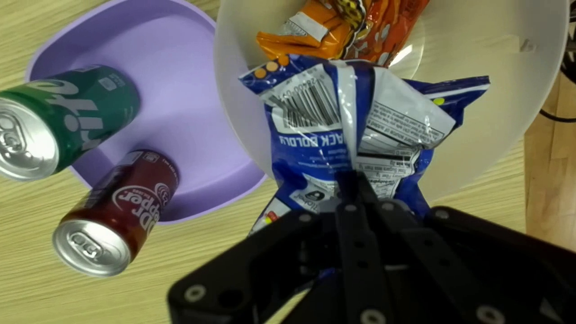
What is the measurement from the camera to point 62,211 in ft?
1.16

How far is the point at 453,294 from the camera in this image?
0.248ft

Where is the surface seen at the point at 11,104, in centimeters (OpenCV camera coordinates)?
(-15.8, -3.0, 18.7)

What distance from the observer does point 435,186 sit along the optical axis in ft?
0.83

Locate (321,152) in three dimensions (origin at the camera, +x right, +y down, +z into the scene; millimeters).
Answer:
(14, -3, 157)

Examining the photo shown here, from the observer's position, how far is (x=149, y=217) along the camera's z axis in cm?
25.8

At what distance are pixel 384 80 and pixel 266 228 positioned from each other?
0.09 meters

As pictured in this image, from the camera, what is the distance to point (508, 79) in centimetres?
22.5

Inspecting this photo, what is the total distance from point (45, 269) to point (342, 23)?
1.419 feet

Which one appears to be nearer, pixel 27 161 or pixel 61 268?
pixel 27 161

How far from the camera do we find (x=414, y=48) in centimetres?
27.1

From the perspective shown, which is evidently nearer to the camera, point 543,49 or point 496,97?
point 543,49

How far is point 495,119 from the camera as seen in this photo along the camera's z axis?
0.774 feet

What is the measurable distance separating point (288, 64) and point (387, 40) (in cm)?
11.4

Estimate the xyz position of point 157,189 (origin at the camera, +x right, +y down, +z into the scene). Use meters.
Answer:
(-0.113, 0.027, 0.278)

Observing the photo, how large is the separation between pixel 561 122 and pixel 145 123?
125.0 centimetres

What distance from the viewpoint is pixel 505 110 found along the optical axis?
22.9 centimetres

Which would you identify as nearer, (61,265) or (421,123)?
(421,123)

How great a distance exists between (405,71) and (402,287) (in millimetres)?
230

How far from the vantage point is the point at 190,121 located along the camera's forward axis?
0.985 ft

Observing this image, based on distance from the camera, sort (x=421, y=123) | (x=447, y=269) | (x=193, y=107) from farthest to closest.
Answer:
(x=193, y=107)
(x=421, y=123)
(x=447, y=269)

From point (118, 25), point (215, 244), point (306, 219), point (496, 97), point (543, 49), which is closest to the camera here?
point (306, 219)

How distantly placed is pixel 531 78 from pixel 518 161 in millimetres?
137
